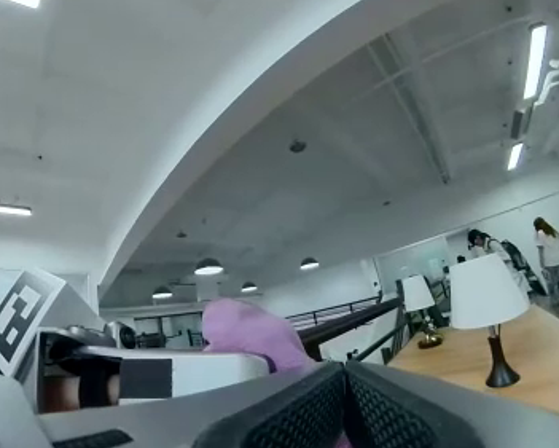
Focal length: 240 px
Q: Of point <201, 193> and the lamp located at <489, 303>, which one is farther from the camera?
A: Point <201, 193>
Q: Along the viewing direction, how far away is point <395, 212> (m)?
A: 6.118 m
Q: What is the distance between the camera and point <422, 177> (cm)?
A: 538.2 cm
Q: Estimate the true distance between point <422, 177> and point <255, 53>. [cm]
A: 560.2 cm
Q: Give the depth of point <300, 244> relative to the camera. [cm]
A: 763.5 cm
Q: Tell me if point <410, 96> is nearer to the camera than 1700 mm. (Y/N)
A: N
